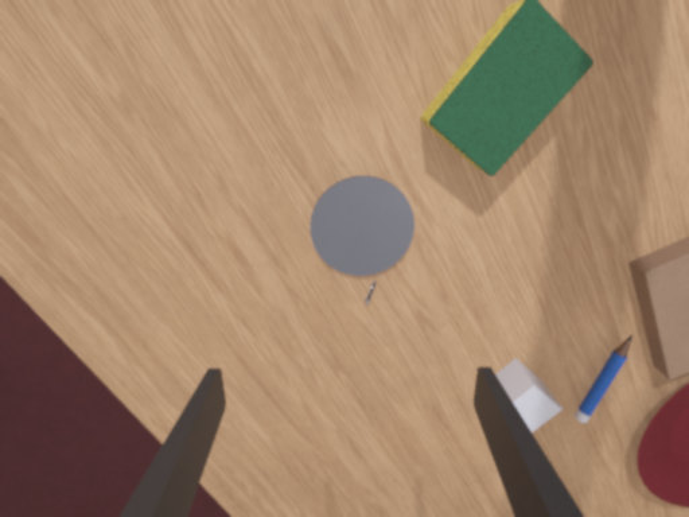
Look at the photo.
Q1. How far away from the fingertips is the coaster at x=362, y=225? Use meters. Leave out the unit.
A1. 0.227

Q2. The sponge at x=508, y=86: lateral and vertical shift needed to align the TCP? Use meters. Leave out the unit. Positive means right and down.
A2. [0.106, -0.083]

Q3. For alignment with the spot at pixel x=215, y=306, what lateral step should the arm take? Use meters. Leave out the unit. Positive means right.
A3. -0.115

Q4. Tell the distance of the fingers tips to the cube at x=528, y=395. Use meters. Leave out the unit.
A4. 0.305

Q5. how much further forward from the fingertips to the marker
Use meters. Leave out the unit.
A5. 0.231

